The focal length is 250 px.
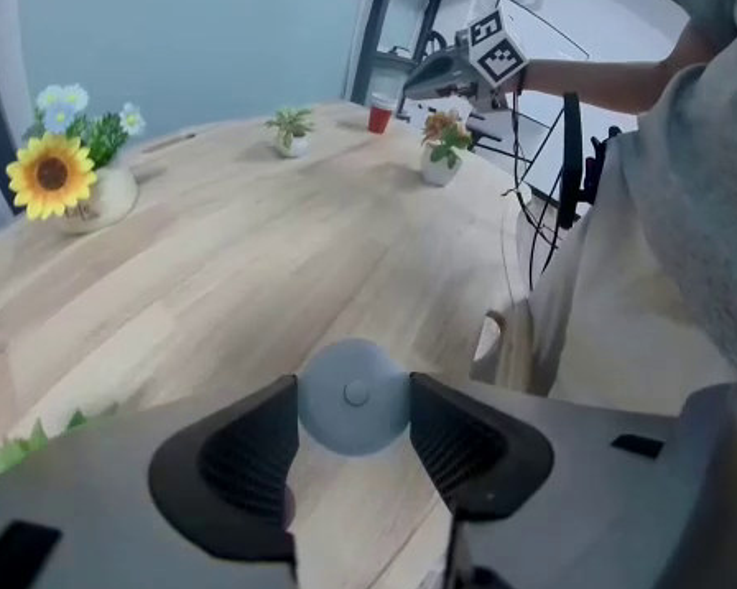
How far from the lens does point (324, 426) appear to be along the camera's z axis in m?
0.096

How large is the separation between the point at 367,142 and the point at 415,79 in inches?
9.65

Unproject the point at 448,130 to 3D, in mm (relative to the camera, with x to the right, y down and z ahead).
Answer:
(154, -302, 391)

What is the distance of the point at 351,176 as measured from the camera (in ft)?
1.382

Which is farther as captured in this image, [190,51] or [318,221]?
[190,51]

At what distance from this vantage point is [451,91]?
0.981 feet

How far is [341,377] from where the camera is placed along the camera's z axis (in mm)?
101

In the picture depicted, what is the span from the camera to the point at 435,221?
401mm

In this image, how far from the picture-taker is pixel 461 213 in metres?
0.437

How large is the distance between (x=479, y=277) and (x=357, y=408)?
306 millimetres

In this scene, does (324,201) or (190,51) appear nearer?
(324,201)

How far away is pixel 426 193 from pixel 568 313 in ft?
1.073

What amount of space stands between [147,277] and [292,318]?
17.0 cm

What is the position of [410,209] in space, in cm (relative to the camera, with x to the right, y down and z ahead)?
(7.3, -14.3, 40.1)

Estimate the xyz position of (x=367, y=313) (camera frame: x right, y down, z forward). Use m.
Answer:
(-0.001, 0.021, 0.267)

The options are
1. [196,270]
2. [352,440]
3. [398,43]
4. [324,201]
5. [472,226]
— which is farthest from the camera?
[398,43]

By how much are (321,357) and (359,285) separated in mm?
185

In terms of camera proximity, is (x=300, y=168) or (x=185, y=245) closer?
(x=185, y=245)

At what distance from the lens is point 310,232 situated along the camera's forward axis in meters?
0.314

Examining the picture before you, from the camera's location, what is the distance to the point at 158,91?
0.453 meters

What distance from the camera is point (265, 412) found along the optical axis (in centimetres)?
7.6

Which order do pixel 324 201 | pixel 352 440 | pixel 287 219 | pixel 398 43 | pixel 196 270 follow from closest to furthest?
pixel 352 440, pixel 196 270, pixel 287 219, pixel 324 201, pixel 398 43

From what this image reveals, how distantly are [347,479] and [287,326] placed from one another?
0.468 ft
